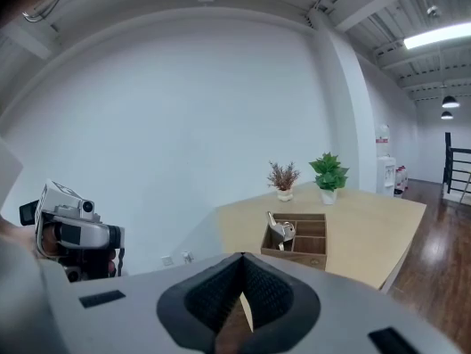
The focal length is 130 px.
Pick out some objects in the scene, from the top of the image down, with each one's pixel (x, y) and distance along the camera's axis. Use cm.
green potted plant: [331, 177]; 64.6 cm
green potted plant: [280, 177]; 88.2 cm
dried flower pot: [287, 195]; 89.5 cm
dried flower pot: [328, 197]; 69.1 cm
silver metal object: [286, 231]; 38.9 cm
wooden compartment box: [308, 247]; 36.1 cm

